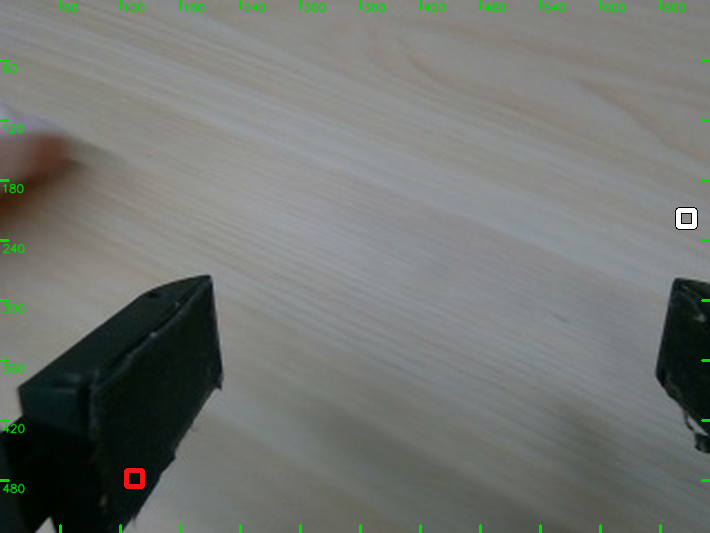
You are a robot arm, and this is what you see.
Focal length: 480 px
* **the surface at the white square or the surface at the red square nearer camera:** surface at the red square
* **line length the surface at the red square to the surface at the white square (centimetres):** 14.9
